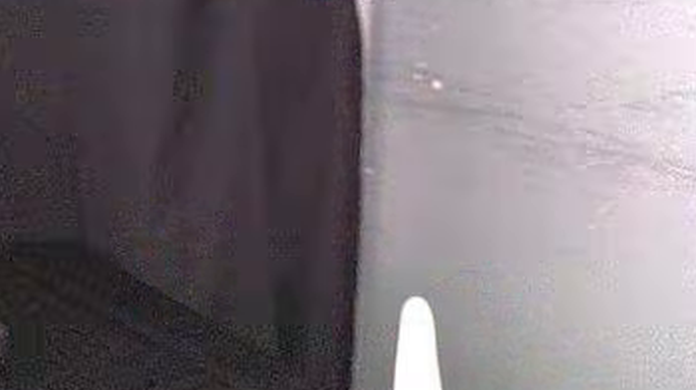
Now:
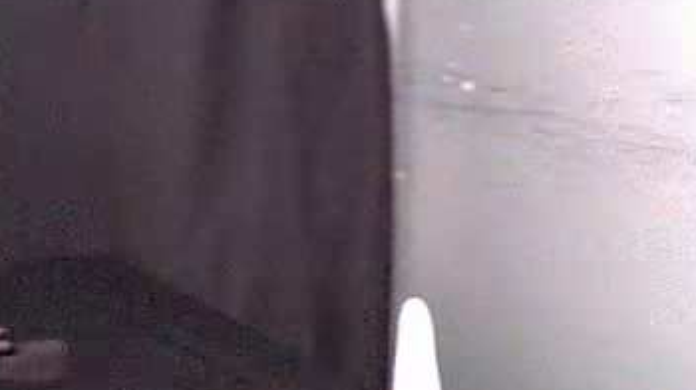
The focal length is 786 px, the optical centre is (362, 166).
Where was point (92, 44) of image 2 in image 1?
[58, 29]
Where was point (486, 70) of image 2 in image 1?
[455, 70]
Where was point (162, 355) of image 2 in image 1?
[114, 344]
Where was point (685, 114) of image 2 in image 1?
[650, 118]
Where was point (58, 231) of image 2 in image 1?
[17, 219]
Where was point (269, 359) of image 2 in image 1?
[224, 351]
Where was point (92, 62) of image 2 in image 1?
[58, 48]
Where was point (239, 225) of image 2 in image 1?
[203, 219]
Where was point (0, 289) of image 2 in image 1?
out of view
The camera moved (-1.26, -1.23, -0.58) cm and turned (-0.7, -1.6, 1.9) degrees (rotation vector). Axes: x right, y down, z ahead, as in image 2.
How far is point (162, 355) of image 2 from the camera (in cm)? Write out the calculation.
Match in image 1: (114, 344)
Lens distortion: small
Corrected for the turn = (114, 344) rotated by (0.7, 1.6, -1.9) degrees = (144, 340)
Disparity in x = 144 - 162 = -18 px
Pixels from centre = 144 - 362 = -218 px
Depth = (focal length · move right - pixels from centre · move ahead) / disparity = (786 · (-1.26) - (-218) · (-0.58)) / (-18) = (-990.36 - 126.44) / (-18) = -1116.8 / (-18) = 62.0 cm
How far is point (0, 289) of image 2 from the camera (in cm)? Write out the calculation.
Match in image 1: out of view, so can't triangulate
Estimated depth ≈ 73.6 cm
